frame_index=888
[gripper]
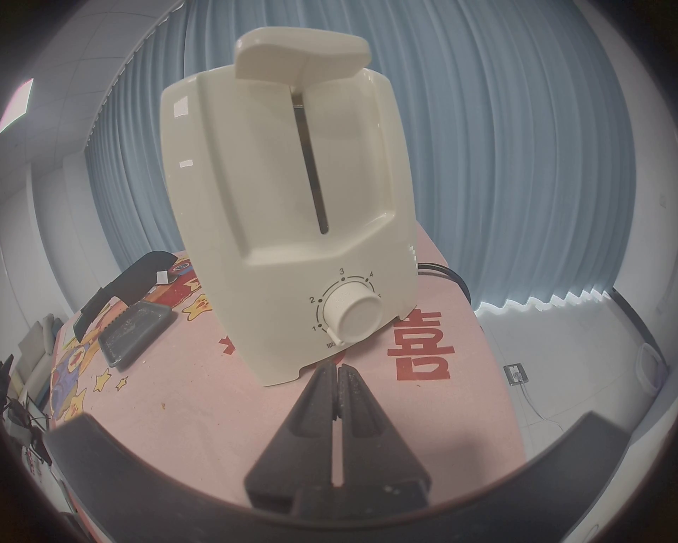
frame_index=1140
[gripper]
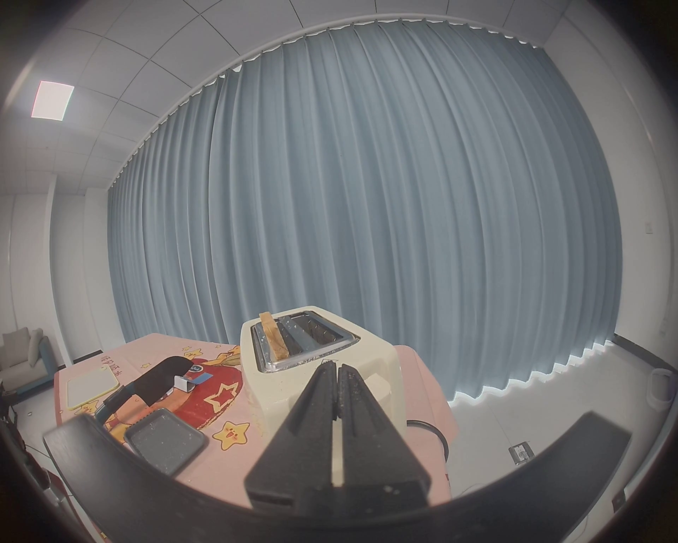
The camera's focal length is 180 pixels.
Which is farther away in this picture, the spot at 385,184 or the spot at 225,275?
spot at 225,275
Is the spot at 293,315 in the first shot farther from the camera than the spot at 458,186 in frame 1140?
No.
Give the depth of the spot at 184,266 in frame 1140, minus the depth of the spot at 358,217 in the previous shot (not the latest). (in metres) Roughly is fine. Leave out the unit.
1.11
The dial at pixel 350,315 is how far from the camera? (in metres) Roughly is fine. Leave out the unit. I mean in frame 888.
0.08
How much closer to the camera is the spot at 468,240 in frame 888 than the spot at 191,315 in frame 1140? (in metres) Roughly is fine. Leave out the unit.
0.40
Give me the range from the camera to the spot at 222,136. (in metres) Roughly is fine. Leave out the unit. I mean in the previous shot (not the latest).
0.05
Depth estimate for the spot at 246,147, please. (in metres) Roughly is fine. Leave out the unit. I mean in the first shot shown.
0.06
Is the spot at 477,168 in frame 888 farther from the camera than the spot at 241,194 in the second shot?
No.
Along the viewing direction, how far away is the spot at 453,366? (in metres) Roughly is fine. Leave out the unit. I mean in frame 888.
0.09
